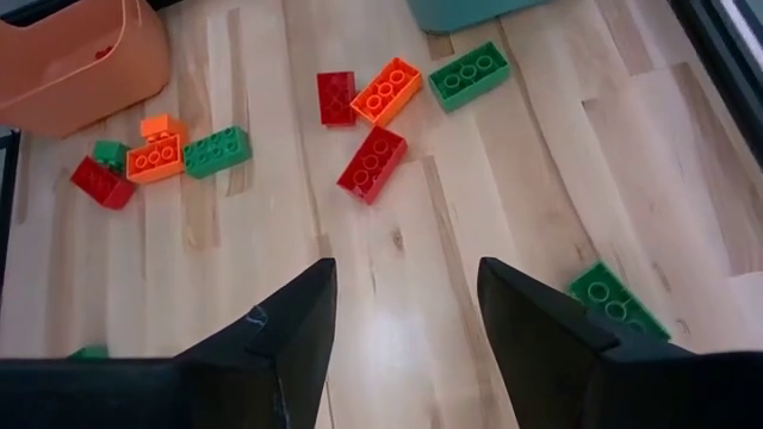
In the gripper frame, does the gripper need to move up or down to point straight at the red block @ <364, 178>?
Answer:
It's down.
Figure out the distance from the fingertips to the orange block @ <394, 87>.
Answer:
That's about 11.1in.
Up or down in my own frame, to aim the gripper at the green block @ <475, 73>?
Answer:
Move up.
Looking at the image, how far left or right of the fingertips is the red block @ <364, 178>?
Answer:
About 1.0in left.
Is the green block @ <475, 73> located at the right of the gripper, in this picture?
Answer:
yep
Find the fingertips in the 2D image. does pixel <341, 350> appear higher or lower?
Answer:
Pixel <341, 350> is lower in the 2D image.
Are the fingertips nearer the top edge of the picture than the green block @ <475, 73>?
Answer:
Nope.
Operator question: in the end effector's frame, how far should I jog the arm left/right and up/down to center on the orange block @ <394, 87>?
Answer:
Shift 0.1in right and 1.4in up.
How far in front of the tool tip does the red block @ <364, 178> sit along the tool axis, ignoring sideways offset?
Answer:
9.3in from the fingertips.
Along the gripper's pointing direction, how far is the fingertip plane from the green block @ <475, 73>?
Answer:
Roughly 10.3in.
